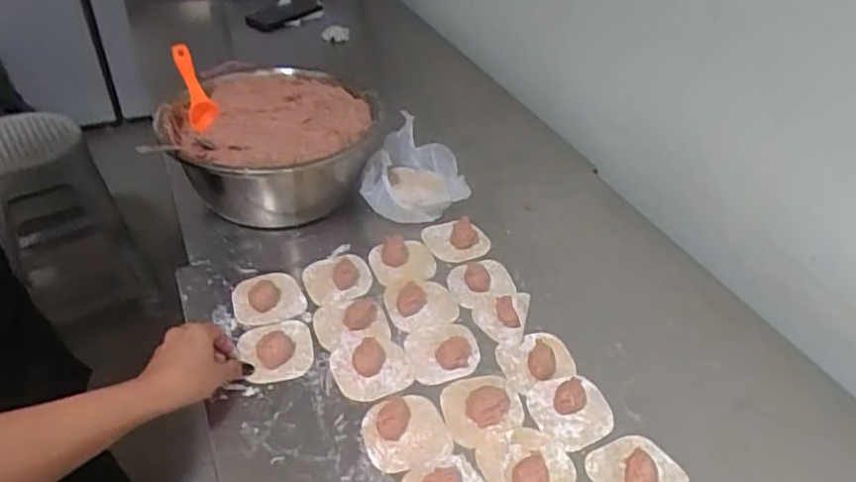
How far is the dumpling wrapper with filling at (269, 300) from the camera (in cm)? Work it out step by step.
Edge pixels: (232, 307), (303, 293)
True size ≈ 8.3 cm
Size in the image = √((303 - 232)² + (307 - 293)²) = 72 px
Focal length ≈ 640 px
Distance = focal length · true size / size in the image = 640 · 8.3 / 72 = 73.8 cm
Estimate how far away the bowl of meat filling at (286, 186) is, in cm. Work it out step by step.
Edge pixels: (152, 127), (383, 127)
True size ≈ 31.3 cm
Size in the image = 383 - 152 = 231 px
Distance = focal length · true size / size in the image = 640 · 31.3 / 231 = 86.7 cm
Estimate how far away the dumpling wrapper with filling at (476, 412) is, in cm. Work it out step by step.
Edge pixels: (446, 427), (517, 393)
True size ≈ 7.6 cm
Size in the image = √((517 - 446)² + (427 - 393)²) = 79 px
Distance = focal length · true size / size in the image = 640 · 7.6 / 79 = 61.6 cm
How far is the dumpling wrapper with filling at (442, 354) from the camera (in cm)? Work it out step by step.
Edge pixels: (410, 364), (477, 343)
True size ≈ 7.5 cm
Size in the image = √((477 - 410)² + (364 - 343)²) = 70 px
Distance = focal length · true size / size in the image = 640 · 7.5 / 70 = 68.6 cm
